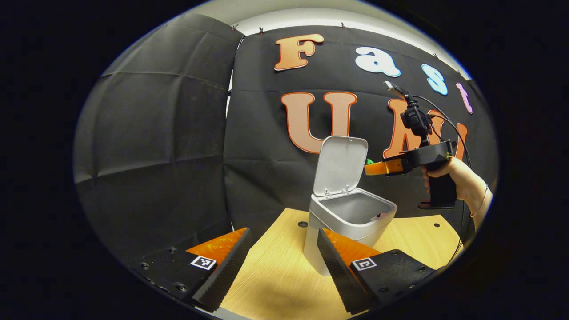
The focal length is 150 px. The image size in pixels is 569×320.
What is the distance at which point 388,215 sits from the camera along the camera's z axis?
283 mm

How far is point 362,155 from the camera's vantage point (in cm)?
45.2

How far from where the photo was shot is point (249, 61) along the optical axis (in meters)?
0.591

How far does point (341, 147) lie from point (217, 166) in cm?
57.9

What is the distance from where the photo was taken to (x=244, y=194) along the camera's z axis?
778mm

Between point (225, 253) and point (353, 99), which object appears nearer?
point (225, 253)

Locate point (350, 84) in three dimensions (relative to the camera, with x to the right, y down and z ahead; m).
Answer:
(0.296, -0.409, 0.505)

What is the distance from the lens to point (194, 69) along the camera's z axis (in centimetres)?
39.8

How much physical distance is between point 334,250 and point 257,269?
0.488 meters

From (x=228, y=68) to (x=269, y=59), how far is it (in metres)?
0.234

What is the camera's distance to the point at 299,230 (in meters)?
0.642

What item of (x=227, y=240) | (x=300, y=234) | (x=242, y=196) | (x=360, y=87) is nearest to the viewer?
(x=227, y=240)

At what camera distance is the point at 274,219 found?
85.5 cm

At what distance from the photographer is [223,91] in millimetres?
598

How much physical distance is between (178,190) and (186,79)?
1.757ft

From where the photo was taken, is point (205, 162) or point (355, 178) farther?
point (205, 162)

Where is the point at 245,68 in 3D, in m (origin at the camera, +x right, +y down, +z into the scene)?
(-0.221, -0.595, 0.600)
